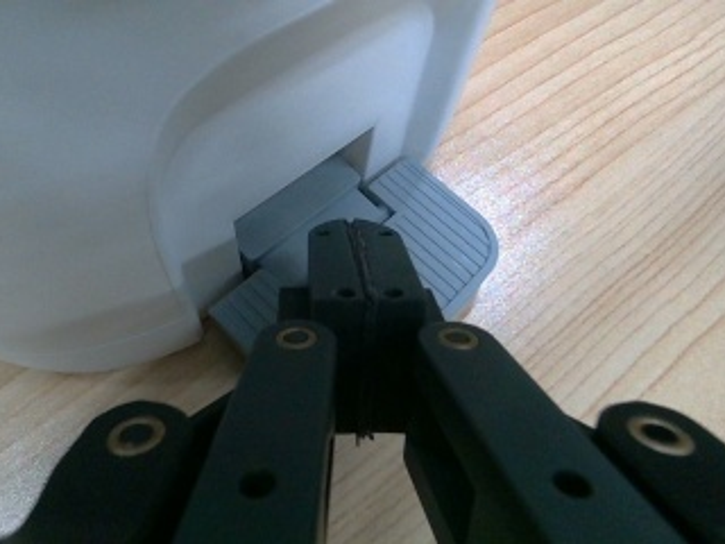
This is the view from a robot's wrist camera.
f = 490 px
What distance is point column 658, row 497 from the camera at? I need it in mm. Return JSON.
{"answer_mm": 55}
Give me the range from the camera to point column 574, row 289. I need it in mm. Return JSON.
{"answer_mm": 133}
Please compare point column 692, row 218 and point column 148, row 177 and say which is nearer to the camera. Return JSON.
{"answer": "point column 148, row 177"}
